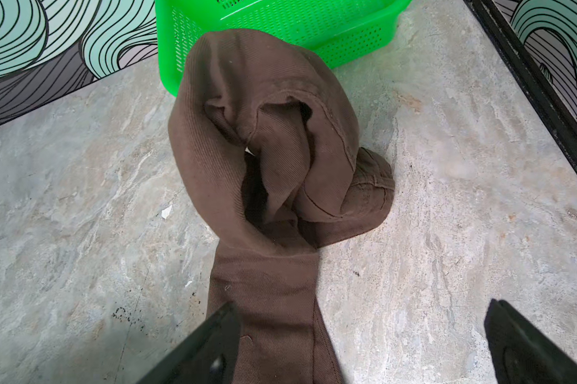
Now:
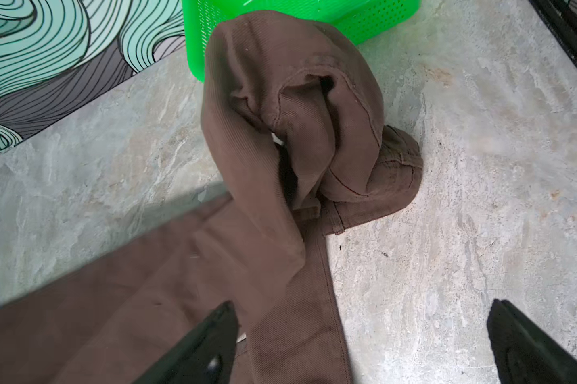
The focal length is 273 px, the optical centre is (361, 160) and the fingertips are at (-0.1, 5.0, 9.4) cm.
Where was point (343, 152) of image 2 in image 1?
[317, 175]
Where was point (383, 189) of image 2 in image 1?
[356, 210]
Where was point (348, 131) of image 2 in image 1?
[323, 156]
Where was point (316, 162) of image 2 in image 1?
[289, 179]
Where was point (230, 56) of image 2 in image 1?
[212, 65]
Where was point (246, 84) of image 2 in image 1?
[225, 94]
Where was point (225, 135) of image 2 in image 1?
[194, 140]
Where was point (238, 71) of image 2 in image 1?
[219, 80]
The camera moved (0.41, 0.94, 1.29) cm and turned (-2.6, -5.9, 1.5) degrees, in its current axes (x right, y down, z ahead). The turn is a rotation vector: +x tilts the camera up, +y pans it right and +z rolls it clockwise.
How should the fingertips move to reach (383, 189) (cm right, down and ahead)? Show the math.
Same point in image 1: (356, 210)
Lens distortion: small
Corrected for the turn = (356, 210) rotated by (2.6, 5.9, -1.5) degrees = (385, 197)
Disparity in y = 197 - 189 = 8 px, too small to triangulate
Estimated depth ≈ 32.3 cm
Right of the camera ≈ 2.5 cm
Down from the camera ≈ 3.2 cm
From the fingertips = (right, down, depth) - fingertips = (2.5, 3.2, 32.3) - (-0.1, 5.0, 9.4) = (2.6, -1.8, 22.9) cm
Between the fingers? no
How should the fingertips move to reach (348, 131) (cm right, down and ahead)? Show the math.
Same point in image 1: (323, 156)
Lens distortion: small, but non-square pixels can throw off triangulation
Estimated depth ≈ 23.5 cm
Right of the camera = (x - centre x) × depth / focal length = (348 - 361) × 23.5 / 273 = -1.1 cm
Down from the camera = (y - centre y) × depth / focal length = (131 - 160) × 23.5 / 273 = -2.5 cm
From the fingertips = (right, down, depth) - fingertips = (-1.1, -2.5, 23.5) - (-0.1, 5.0, 9.4) = (-1.0, -7.5, 14.1) cm
Between the fingers? no
